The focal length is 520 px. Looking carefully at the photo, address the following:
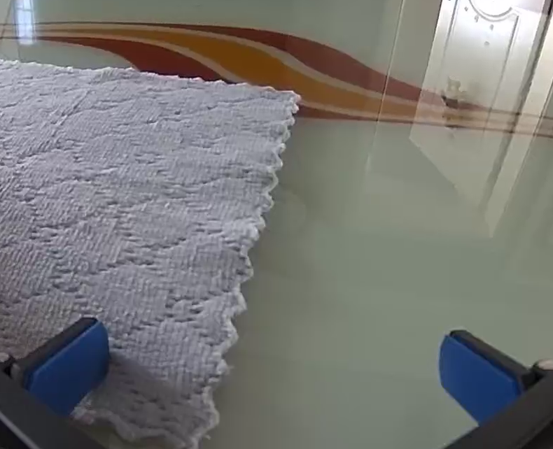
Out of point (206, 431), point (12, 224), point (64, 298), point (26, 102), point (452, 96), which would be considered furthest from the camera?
point (452, 96)

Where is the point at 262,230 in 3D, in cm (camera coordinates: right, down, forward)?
(-0.5, 0.2, 20.4)

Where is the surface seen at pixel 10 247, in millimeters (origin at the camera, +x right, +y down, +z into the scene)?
(-100, 9, 178)

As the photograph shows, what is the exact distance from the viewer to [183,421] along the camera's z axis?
136 mm

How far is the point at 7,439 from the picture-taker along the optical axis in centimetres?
7.1

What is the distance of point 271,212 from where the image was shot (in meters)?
0.213

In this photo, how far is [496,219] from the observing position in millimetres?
225

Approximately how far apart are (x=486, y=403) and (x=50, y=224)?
165 millimetres

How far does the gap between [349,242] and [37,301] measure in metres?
0.119

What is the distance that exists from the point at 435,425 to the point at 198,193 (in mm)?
130

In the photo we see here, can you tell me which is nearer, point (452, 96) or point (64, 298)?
point (64, 298)

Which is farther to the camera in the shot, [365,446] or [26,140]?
[26,140]

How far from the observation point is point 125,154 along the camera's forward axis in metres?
0.230

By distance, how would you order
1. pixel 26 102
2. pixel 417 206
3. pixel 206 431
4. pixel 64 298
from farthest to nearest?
1. pixel 26 102
2. pixel 417 206
3. pixel 64 298
4. pixel 206 431

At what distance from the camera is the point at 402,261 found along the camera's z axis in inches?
7.80

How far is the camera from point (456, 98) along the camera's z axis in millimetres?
320

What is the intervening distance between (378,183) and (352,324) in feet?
0.282

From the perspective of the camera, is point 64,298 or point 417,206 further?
point 417,206

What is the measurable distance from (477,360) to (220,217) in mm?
117

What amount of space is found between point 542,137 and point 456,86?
7.2cm

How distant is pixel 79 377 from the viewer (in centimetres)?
11.8

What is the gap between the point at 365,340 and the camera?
16.7cm

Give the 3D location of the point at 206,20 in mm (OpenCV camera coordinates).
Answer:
(-56, -161, 387)
